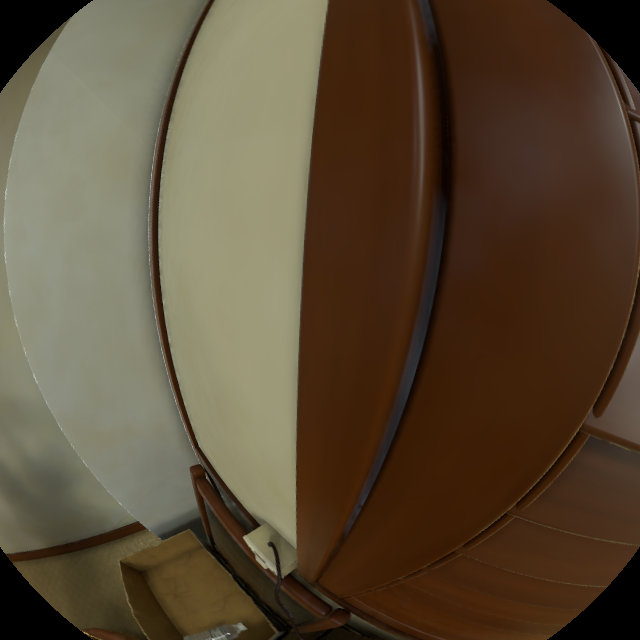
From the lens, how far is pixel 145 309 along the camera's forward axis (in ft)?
1.27

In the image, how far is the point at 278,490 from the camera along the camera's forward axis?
7.59 inches

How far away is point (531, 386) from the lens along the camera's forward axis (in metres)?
0.04

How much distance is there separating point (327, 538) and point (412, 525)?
0.09 metres

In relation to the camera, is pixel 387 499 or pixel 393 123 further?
pixel 387 499

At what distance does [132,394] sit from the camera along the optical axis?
0.39 m

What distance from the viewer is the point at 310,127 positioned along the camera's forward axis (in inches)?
3.16

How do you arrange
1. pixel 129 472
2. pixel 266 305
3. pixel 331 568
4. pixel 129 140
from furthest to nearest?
pixel 129 472 → pixel 129 140 → pixel 331 568 → pixel 266 305

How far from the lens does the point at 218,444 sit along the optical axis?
1.029 ft

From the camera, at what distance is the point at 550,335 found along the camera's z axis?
3.5cm

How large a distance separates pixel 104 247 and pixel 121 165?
0.16m

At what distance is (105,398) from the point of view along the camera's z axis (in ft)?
1.12

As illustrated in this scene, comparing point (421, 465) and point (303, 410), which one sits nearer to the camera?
point (421, 465)

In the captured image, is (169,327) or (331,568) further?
(169,327)

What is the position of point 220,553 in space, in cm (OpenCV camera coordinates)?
(-35.3, 82.9, 49.0)

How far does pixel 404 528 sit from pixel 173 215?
36.4 centimetres

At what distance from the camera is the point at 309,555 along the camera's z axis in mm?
160

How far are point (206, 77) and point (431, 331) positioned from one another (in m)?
0.33

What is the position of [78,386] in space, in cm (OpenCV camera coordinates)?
(-49.6, 13.6, 28.9)

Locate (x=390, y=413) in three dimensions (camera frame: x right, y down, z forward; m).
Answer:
(0.022, 0.030, 0.069)

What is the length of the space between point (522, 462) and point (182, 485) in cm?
85.6

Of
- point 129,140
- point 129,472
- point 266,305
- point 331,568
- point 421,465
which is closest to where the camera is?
point 421,465

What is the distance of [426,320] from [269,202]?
93 millimetres
